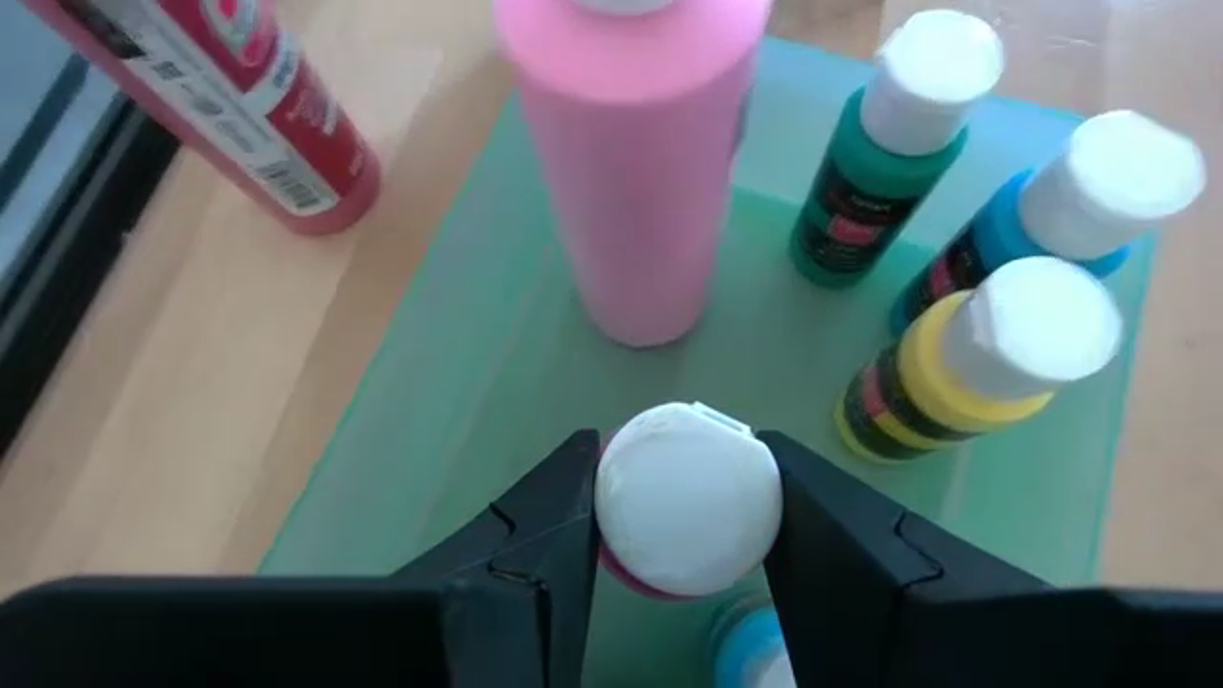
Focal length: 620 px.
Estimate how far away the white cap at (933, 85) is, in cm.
14.5
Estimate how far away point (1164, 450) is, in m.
0.21
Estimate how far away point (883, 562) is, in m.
0.06
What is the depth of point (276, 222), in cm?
25.8
